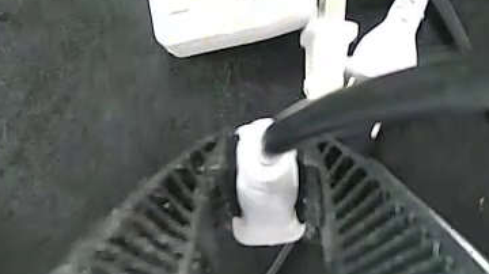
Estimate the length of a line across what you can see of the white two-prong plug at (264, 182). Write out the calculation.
True span ≈ 1.2 cm
Edges: (235, 182), (299, 182)
Span in the image = 299 - 235 = 64 px
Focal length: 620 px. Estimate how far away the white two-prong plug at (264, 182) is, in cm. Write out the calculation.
Depth = focal length × true span / span in the image = 620 × 1.2 / 64 = 11.6 cm
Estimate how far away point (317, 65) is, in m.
0.182
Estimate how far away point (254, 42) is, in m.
0.199
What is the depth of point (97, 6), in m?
0.203
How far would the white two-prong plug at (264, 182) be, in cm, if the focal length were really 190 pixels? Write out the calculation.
Depth = focal length × true span / span in the image = 190 × 1.2 / 64 = 3.6 cm
